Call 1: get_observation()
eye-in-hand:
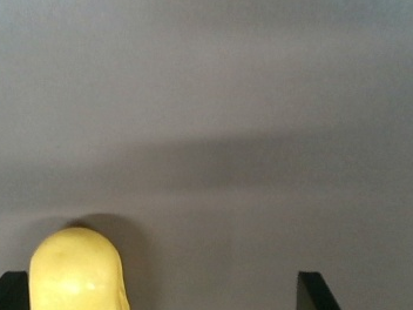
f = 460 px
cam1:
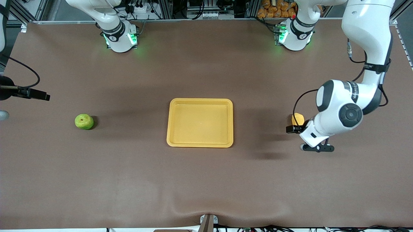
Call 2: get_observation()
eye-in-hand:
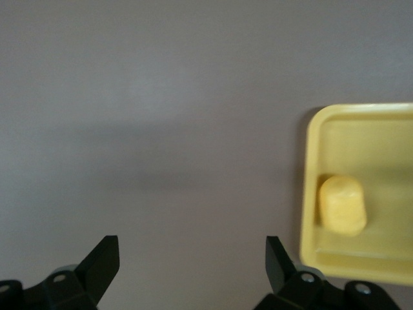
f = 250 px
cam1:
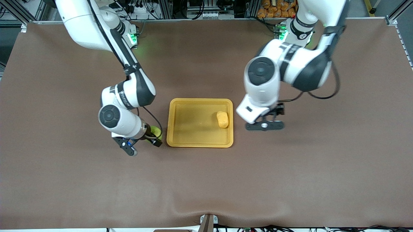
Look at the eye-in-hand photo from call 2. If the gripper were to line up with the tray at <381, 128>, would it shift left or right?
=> right
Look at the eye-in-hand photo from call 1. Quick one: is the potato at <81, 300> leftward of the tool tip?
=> yes
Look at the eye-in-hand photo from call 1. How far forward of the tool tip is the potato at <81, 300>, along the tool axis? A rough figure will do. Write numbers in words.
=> seven centimetres
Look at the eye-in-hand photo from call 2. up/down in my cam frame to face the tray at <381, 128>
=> up
